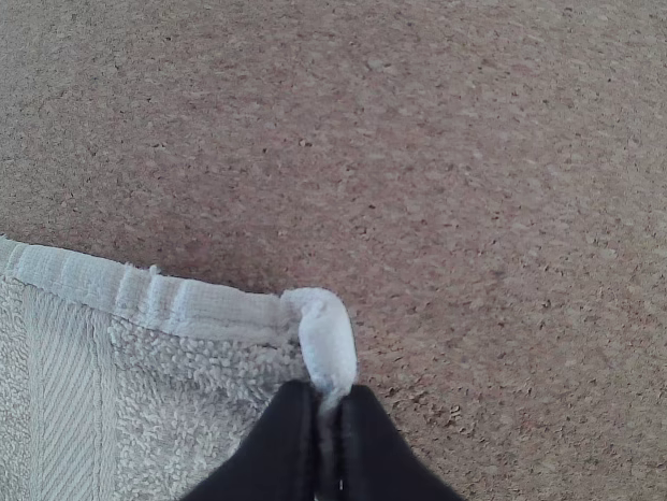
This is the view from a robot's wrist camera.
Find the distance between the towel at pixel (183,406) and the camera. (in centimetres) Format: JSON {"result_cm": 11}
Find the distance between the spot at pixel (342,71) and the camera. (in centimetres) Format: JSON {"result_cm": 11}
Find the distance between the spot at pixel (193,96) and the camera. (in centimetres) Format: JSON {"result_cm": 11}
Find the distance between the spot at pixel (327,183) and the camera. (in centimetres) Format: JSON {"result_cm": 11}
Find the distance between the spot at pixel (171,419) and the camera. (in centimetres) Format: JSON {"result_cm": 11}
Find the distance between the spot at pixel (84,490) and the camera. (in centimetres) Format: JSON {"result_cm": 12}
